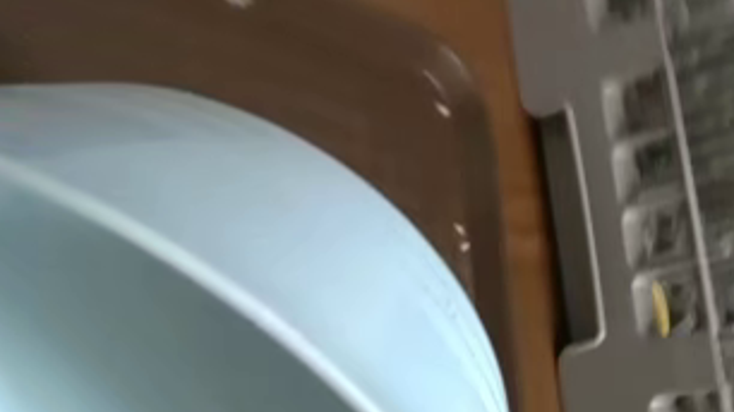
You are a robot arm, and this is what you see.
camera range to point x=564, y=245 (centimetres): 47.4
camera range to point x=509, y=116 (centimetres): 49.0
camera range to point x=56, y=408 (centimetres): 14.4
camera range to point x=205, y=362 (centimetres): 14.3
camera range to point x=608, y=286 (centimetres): 44.0
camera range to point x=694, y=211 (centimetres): 41.2
